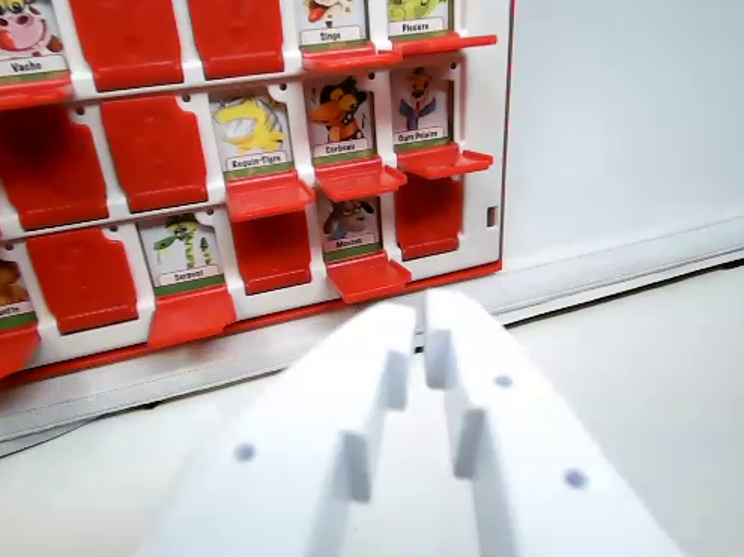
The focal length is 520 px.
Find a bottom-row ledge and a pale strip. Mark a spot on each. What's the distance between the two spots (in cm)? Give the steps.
Bottom-row ledge: at (368, 276), depth ≈ 20.1 cm
Pale strip: at (662, 248), depth ≈ 25.8 cm
Gap across the image ≈ 14.6 cm
Depth gap = 25.8 - 20.1 = 5.7 cm
Straight-line distance = sqrt(gap across the image^2 + depth gap^2) = sqrt(14.6^2 + 5.7^2) = 15.7 cm
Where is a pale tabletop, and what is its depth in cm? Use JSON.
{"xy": [699, 395], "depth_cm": 23.7}
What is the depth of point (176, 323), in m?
0.17
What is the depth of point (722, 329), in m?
0.26
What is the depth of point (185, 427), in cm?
20.4
